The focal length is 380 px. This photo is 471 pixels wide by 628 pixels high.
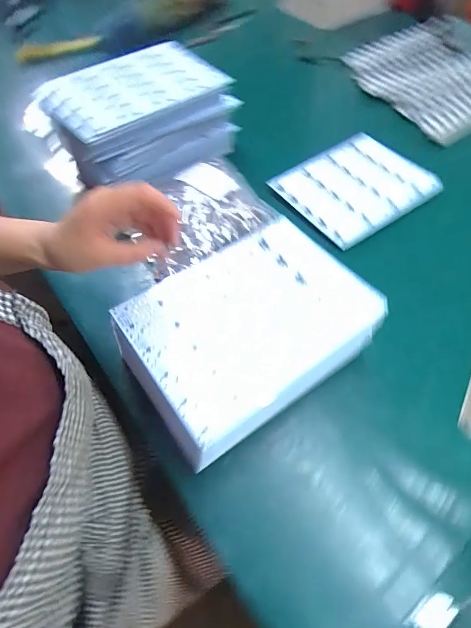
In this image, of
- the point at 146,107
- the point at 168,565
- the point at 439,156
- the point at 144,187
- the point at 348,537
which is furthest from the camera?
the point at 439,156

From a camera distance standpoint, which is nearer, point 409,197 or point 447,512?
point 447,512

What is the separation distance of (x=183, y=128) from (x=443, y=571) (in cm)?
63.6

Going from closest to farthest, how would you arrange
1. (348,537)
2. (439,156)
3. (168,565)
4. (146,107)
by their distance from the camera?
(348,537)
(168,565)
(146,107)
(439,156)

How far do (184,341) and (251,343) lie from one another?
0.216ft

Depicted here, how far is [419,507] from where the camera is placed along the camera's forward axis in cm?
37.9

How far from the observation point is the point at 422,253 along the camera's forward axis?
0.537m

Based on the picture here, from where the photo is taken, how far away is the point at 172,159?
60.4 cm

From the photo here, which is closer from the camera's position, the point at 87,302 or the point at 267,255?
the point at 267,255

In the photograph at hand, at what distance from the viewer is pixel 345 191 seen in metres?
0.604

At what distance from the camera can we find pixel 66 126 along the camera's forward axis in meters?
0.523

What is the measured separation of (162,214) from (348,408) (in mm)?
290

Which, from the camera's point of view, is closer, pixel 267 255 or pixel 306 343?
pixel 306 343

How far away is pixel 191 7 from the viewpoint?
0.917 m

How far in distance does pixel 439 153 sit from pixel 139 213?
60.4 centimetres

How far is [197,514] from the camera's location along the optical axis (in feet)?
1.236

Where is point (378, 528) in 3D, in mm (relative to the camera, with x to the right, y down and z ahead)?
(140, 211, 374)

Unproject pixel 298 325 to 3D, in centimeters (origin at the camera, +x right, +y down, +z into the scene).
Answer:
(6.5, 1.2, 38.6)

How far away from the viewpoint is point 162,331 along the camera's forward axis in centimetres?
37.7

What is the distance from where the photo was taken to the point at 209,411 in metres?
0.335

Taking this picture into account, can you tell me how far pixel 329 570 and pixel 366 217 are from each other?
460mm

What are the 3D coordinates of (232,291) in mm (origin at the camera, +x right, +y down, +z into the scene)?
(-3, -24, 405)

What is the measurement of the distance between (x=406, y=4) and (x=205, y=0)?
511 mm
